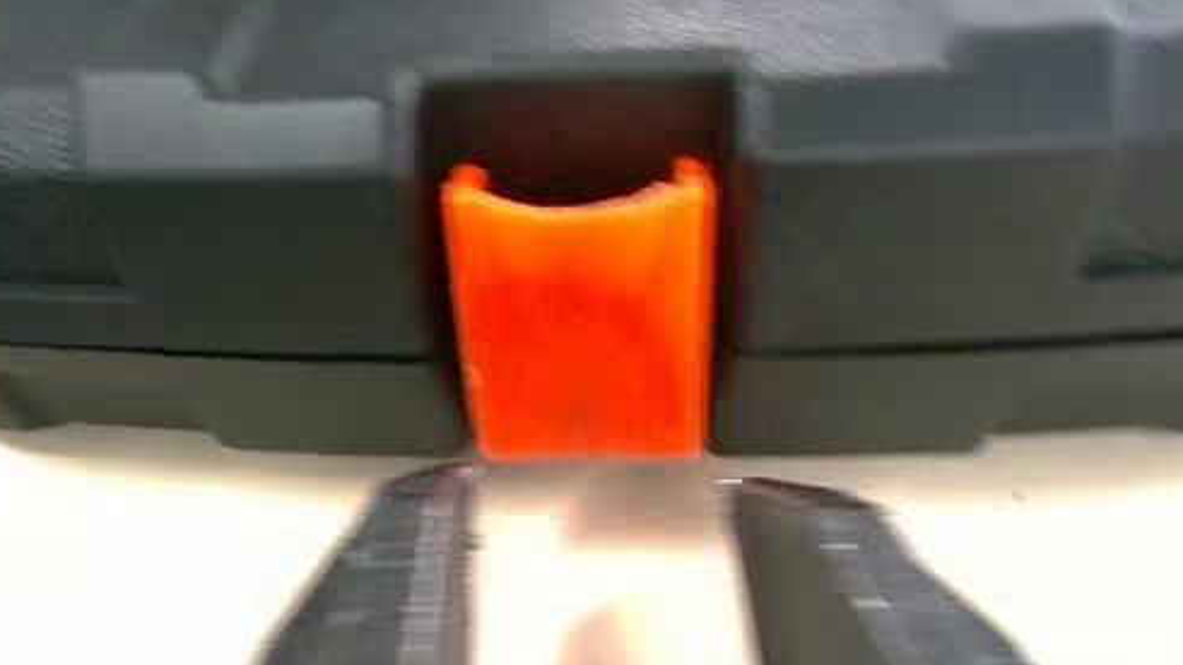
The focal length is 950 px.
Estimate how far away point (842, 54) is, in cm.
9.6
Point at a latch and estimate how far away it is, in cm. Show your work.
Position in the image: (579, 309)
Edge pixels: (451, 308), (711, 308)
Apparent size = 711 − 451 = 260 px
Physical size ≈ 2.9 cm
Distance = focal length × physical size / apparent size = 950 × 2.9 / 260 = 10.6 cm
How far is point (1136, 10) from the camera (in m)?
0.097
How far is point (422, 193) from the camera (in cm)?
10.1
